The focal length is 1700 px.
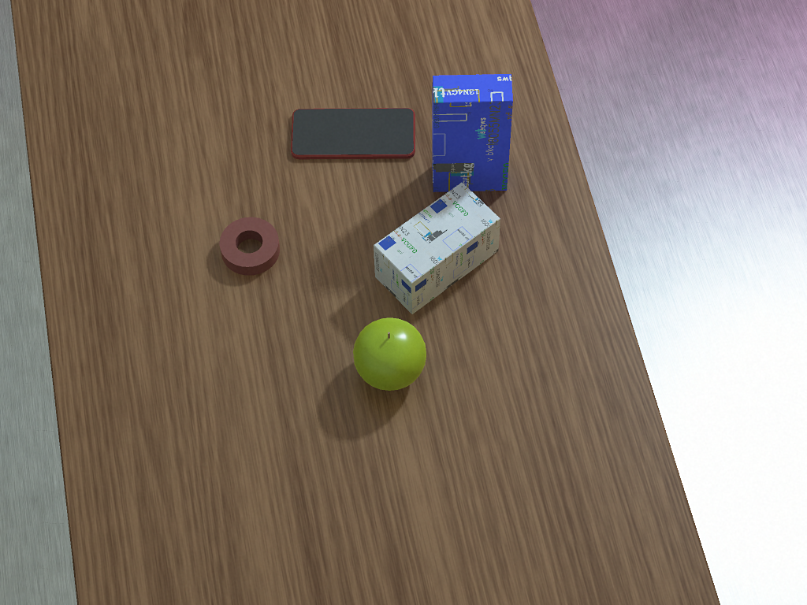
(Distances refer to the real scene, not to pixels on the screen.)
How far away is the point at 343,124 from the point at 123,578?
2.062 ft

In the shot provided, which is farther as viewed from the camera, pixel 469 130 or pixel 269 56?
pixel 269 56

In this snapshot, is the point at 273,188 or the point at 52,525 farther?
the point at 52,525

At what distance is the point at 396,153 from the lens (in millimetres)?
2065

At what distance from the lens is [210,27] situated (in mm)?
2180

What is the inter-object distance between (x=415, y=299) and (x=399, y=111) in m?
0.284

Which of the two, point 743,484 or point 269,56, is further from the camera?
point 743,484

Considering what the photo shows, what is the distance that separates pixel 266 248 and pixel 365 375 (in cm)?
21.9

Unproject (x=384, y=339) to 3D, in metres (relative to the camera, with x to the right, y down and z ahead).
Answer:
(-0.020, 0.041, 1.856)

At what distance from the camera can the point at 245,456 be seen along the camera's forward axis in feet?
6.134

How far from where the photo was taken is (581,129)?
3011 millimetres

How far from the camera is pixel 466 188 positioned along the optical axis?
196.2 cm

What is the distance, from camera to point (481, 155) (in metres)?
1.981

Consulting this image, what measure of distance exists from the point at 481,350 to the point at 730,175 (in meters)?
1.163

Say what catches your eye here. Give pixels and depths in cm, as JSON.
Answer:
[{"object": "box", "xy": [436, 247], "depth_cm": 192.1}, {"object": "phone", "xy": [353, 133], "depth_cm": 208.1}]

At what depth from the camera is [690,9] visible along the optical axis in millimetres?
3148

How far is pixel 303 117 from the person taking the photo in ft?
6.871

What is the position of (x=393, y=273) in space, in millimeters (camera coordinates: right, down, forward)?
(-11, -33, 1927)
